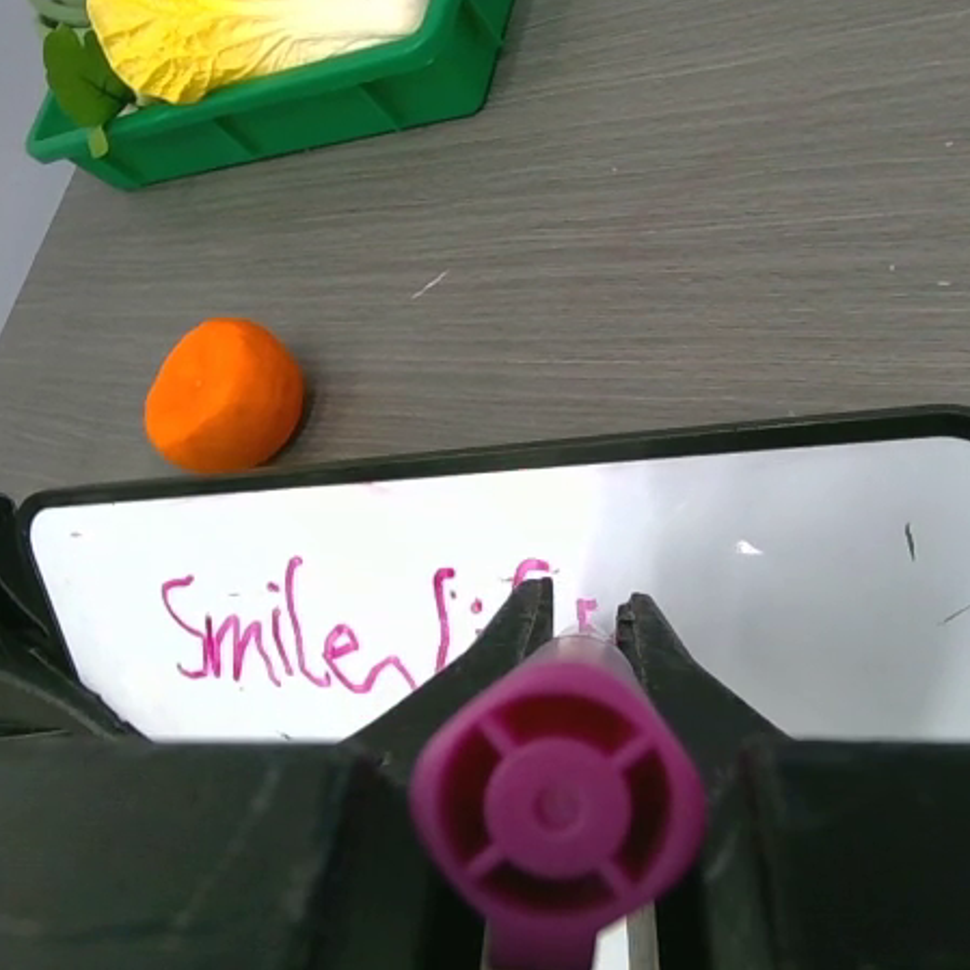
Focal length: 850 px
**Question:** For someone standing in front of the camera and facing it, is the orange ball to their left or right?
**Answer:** right

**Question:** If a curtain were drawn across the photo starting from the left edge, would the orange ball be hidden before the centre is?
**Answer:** yes

